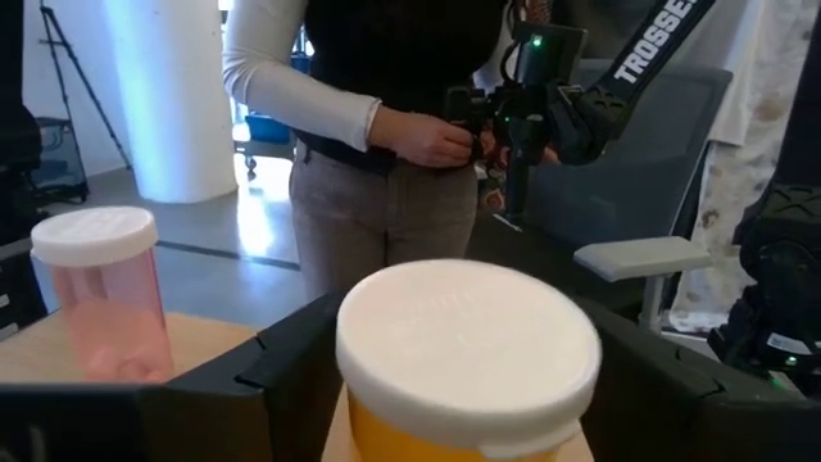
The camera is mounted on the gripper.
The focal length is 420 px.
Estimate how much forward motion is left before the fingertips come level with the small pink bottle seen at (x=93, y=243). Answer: 0.007 metres
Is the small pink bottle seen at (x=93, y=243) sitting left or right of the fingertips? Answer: left
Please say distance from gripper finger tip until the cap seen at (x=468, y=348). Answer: 0.035 metres
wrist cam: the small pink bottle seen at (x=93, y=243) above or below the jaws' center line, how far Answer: 0.016 metres up
